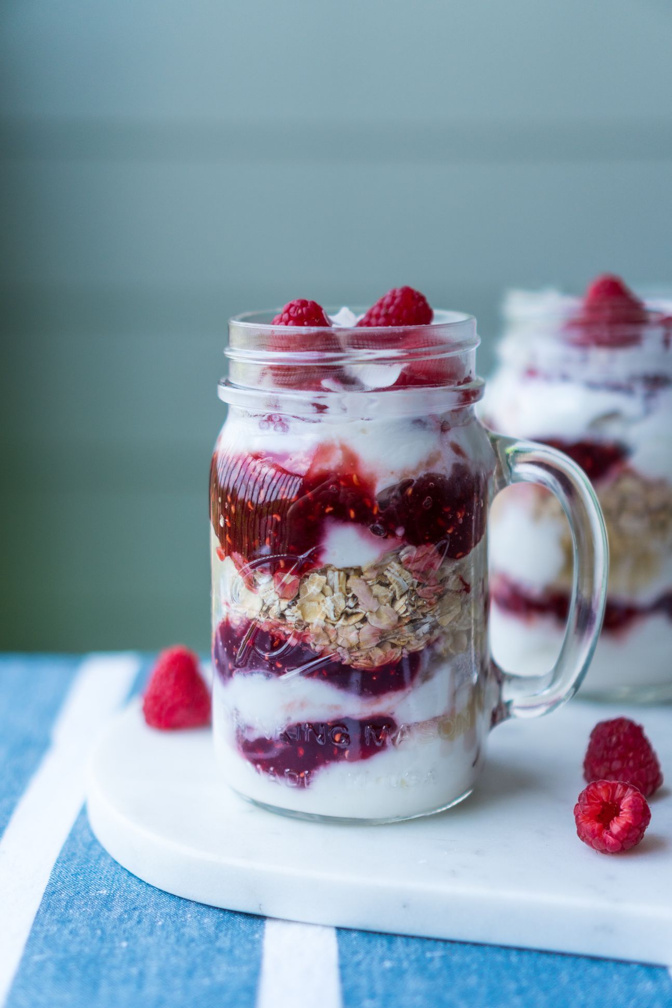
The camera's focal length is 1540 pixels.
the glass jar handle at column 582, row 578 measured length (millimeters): 70
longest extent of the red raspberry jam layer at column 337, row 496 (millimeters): 69
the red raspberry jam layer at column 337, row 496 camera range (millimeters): 383
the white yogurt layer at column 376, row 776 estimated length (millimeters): 65
